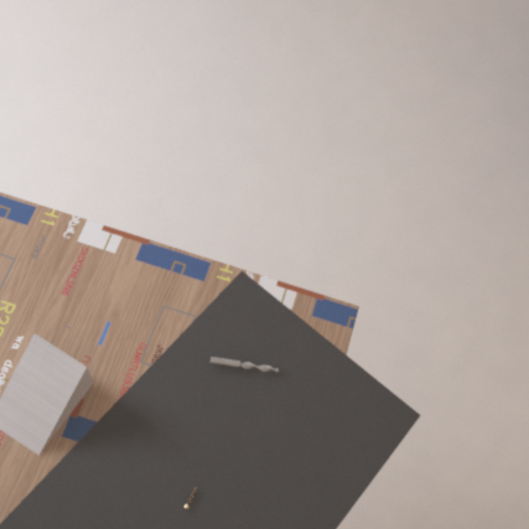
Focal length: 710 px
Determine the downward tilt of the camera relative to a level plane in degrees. 65°
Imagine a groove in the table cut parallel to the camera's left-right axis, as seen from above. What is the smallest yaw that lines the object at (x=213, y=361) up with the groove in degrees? 8°
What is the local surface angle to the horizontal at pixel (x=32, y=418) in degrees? 32°
